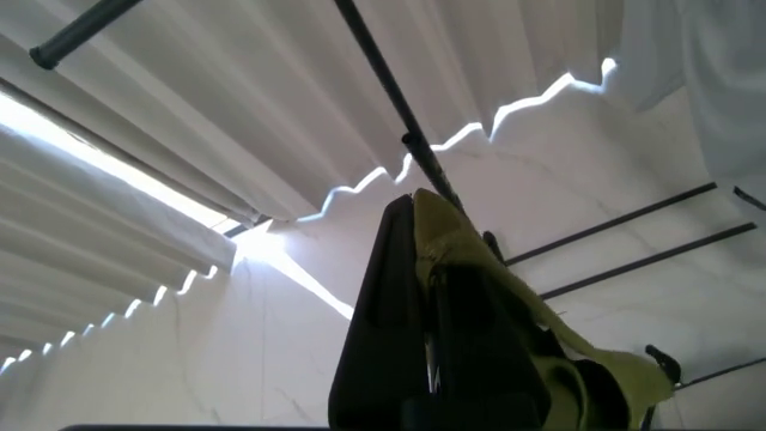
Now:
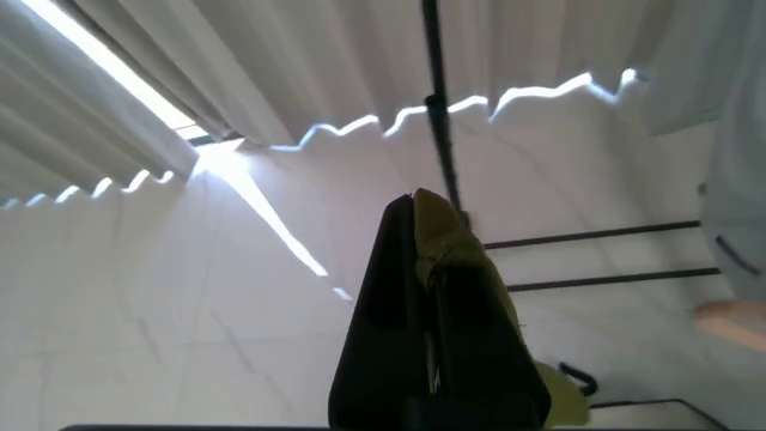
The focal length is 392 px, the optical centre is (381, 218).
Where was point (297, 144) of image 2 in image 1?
[320, 211]
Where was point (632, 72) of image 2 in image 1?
[611, 60]
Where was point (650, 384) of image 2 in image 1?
[729, 358]
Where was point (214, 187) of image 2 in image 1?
[255, 270]
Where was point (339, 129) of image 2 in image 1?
[354, 188]
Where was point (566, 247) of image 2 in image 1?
[596, 239]
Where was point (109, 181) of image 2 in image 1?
[164, 288]
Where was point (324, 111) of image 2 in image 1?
[335, 174]
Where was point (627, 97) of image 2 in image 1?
[613, 84]
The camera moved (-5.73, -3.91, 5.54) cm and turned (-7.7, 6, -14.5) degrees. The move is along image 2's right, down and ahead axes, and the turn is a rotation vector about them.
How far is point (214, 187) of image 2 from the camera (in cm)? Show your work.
Match in image 1: (255, 270)
Lens distortion: small
Corrected for the turn = (255, 270) rotated by (7.7, -6, 14.5) degrees = (206, 179)
Parallax in x = 206 - 214 = -8 px, too small to triangulate
Depth: about 164.6 cm
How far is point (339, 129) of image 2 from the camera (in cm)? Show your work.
Match in image 1: (354, 188)
Lens distortion: small
Corrected for the turn = (354, 188) rotated by (7.7, -6, 14.5) degrees = (327, 123)
Parallax in x = 327 - 339 = -12 px
Pixels from centre = 327 - 381 = -54 px
Depth = (focal length * move right - pixels from centre * move ahead) / parallax = (392 * (-5.73) - (-54) * 5.54) / (-12) = (-2246.16 - (-299.16)) / (-12) = -1947 / (-12) = 162.2 cm
